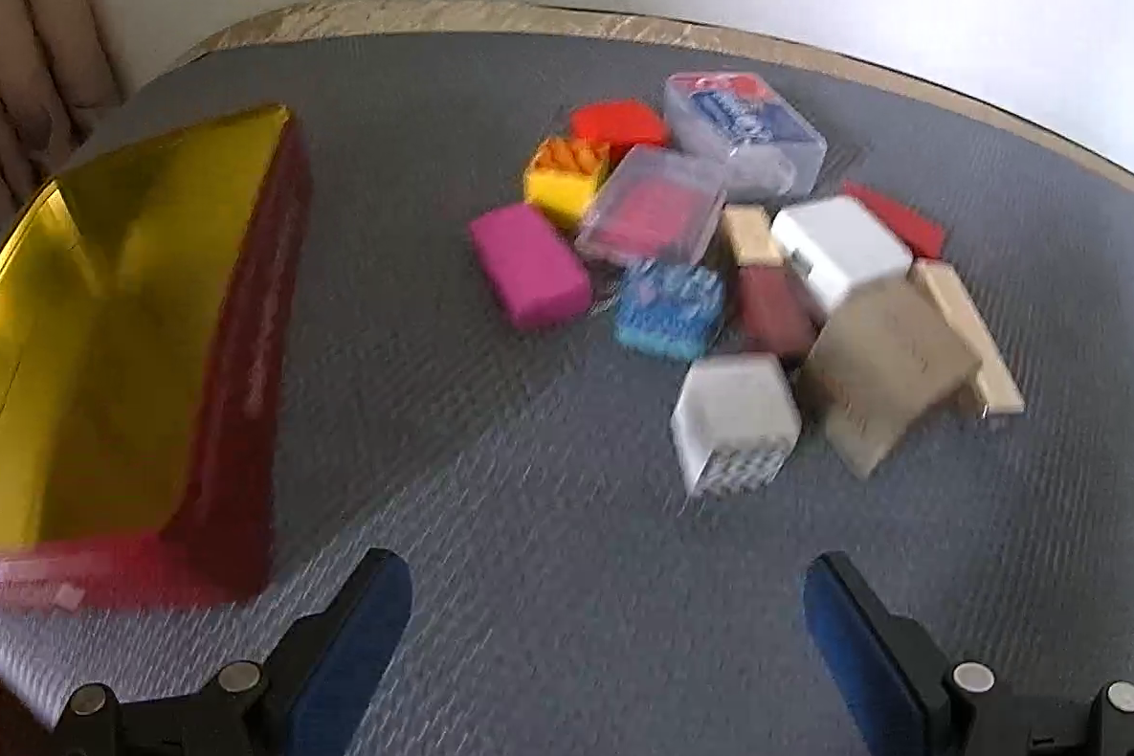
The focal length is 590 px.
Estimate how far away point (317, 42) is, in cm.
40.3
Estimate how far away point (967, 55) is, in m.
0.428
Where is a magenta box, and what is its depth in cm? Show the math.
Position in the image: (538, 280)
Endpoints: (492, 285), (567, 246)
Size in pixels = √((567 − 492)² + (285 − 246)²) = 85 px
Physical size ≈ 3.4 cm
Distance from the camera = focal length × physical size / size in pixels = 590 × 3.4 / 85 = 23.6 cm
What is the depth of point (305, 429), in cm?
19.5
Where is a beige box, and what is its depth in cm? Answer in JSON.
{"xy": [883, 358], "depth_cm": 17.3}
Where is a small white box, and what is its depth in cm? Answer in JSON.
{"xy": [835, 241], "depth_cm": 22.7}
